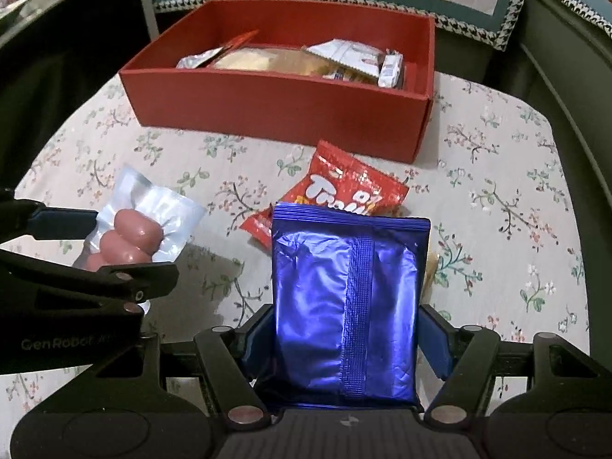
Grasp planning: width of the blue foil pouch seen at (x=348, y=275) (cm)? 5.8
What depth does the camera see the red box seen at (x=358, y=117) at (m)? 0.254
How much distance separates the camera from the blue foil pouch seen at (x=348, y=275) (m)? 0.139
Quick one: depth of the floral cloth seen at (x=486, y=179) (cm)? 28.2
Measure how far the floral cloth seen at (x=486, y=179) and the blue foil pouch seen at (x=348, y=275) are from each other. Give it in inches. 7.8
